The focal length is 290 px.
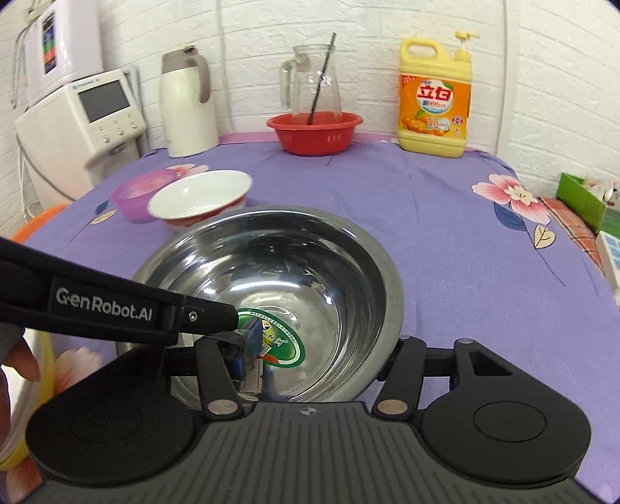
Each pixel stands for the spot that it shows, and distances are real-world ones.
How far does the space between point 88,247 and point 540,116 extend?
3.039 ft

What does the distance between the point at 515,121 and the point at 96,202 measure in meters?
0.91

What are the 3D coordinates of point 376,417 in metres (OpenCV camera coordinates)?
(0.015, 0.036, 0.055)

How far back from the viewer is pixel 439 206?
0.33 meters

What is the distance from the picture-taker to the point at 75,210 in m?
0.41

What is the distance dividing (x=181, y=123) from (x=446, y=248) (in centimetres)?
58.2

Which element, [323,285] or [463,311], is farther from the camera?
[463,311]

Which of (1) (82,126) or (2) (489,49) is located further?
(1) (82,126)

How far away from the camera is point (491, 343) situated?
0.563 feet

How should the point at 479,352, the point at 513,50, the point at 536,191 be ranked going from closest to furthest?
the point at 479,352, the point at 513,50, the point at 536,191

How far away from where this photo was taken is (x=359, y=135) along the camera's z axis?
59.4 centimetres

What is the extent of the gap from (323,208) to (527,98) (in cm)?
59.5

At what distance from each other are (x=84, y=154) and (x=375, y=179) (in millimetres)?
675

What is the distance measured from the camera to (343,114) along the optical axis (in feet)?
1.77

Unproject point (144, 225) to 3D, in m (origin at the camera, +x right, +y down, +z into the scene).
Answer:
(-0.219, -0.036, 0.337)

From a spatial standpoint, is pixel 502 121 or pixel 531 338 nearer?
pixel 531 338

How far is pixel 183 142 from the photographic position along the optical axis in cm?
57.7

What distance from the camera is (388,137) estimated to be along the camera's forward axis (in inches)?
23.20

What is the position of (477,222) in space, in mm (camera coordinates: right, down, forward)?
(196, -35, 297)

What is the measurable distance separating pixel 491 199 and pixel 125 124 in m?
0.84

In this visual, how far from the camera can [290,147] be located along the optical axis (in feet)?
1.68

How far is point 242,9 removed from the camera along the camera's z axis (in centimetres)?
48.3

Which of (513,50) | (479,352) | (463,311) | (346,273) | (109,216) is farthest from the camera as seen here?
(513,50)
